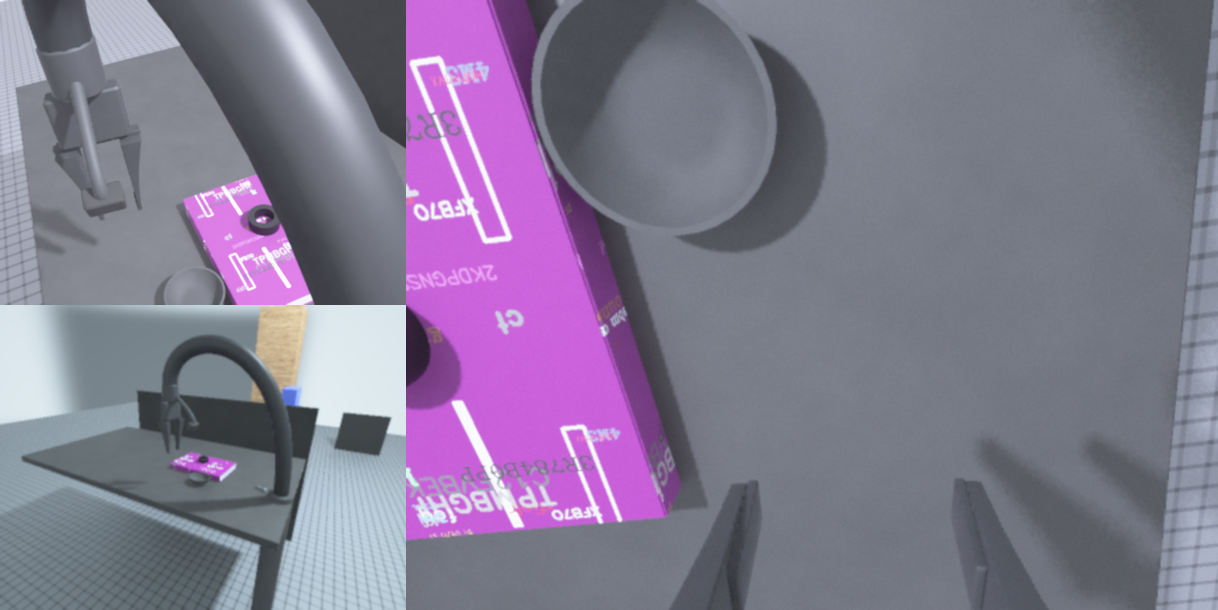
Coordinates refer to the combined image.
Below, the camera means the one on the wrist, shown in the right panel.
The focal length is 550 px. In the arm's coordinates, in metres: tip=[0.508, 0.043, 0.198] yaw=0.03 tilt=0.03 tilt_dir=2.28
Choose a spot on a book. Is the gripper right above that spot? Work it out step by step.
Book: at (511, 303)
Going straight down, the gripper lands at: (859, 297)
Error right in the picture ≈ -0.144 m
Error up in the picture ≈ 0.007 m
Picture right, in the arm's axes = (cos(yaw), sin(yaw)) = (cos(0.03), sin(0.03)) = (1.000, 0.030)
Picture up, in the arm's axes = (-sin(yaw), cos(yaw)) = (-0.030, 1.000)
Move = error right × picture right + error up × picture up = -0.144 × (1.000, 0.030) + 0.007 × (-0.030, 1.000) = (-0.144, 0.003) m
Goal = tip + move = (0.508, 0.043) + (-0.144, 0.003) = (0.364, 0.046) m
Length of the move = √((-0.144)² + 0.003²) = 0.144 m
Lined up (within 0.02 m)? 0.144 ≥ 0.02, so no
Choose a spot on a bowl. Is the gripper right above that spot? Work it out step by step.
Bowl: at (654, 110)
Going straight down, the gripper lands at: (859, 297)
Error right in the picture ≈ -0.079 m
Error up in the picture ≈ 0.079 m
Picture right, in the arm's axes = (cos(yaw), sin(yaw)) = (cos(0.03), sin(0.03)) = (1.000, 0.030)
Picture up, in the arm's axes = (-sin(yaw), cos(yaw)) = (-0.030, 1.000)
Move = error right × picture right + error up × picture up = -0.079 × (1.000, 0.030) + 0.079 × (-0.030, 1.000) = (-0.081, 0.077) m
Goal = tip + move = (0.508, 0.043) + (-0.081, 0.077) = (0.427, 0.120) m
Length of the move = √((-0.081)² + 0.077²) = 0.112 m
Lined up (within 0.02 m)? 0.112 ≥ 0.02, so no
